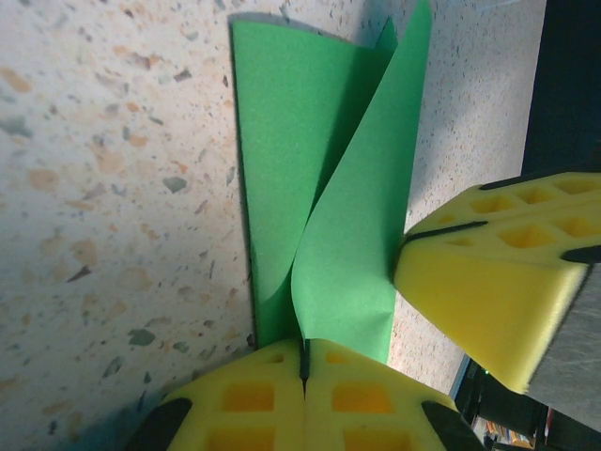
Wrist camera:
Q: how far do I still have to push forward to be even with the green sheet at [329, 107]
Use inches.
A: 1.0
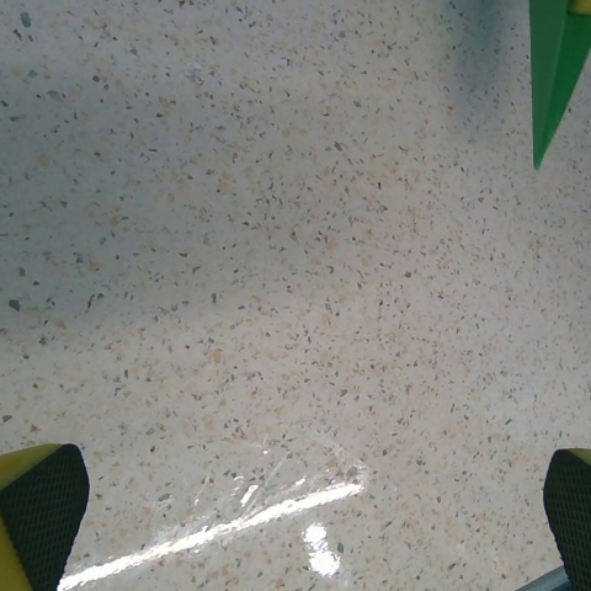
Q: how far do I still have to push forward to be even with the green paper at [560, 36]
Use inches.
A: 7.2
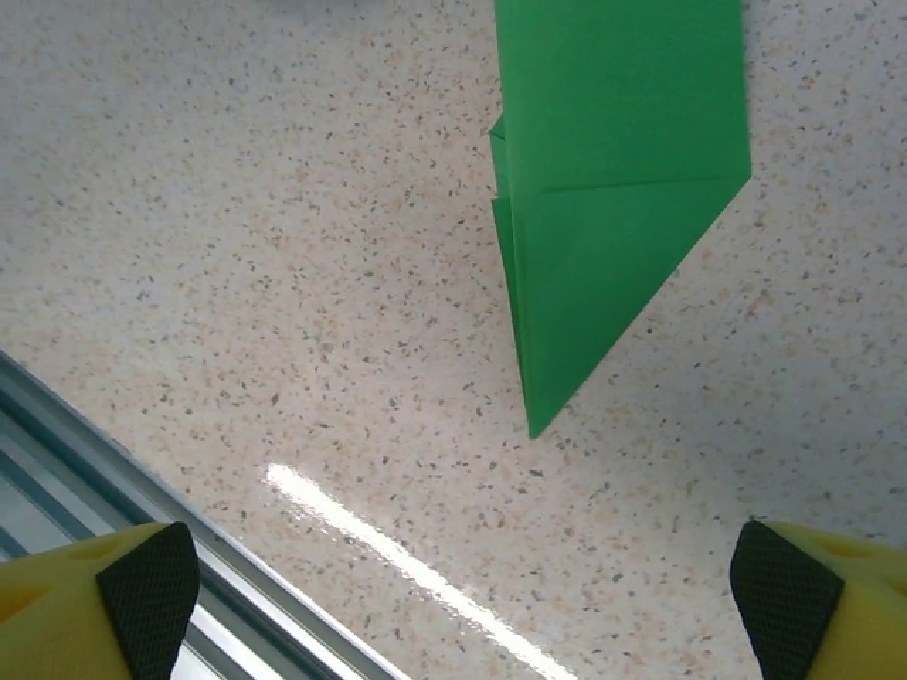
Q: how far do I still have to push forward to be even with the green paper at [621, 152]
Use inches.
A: 6.6
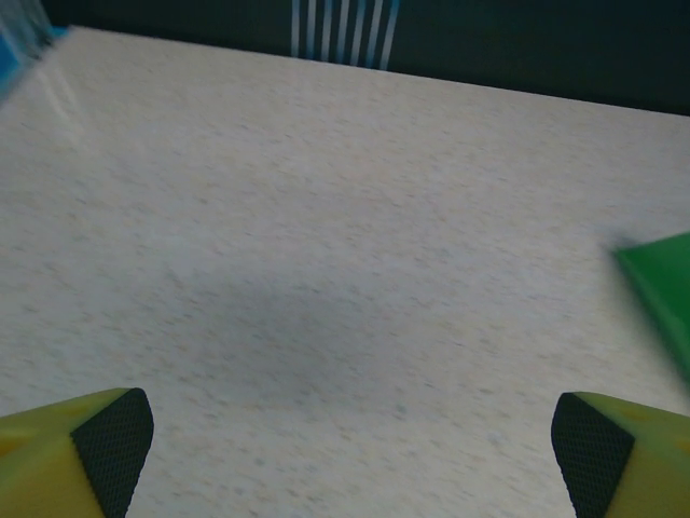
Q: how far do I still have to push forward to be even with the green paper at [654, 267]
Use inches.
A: 9.6
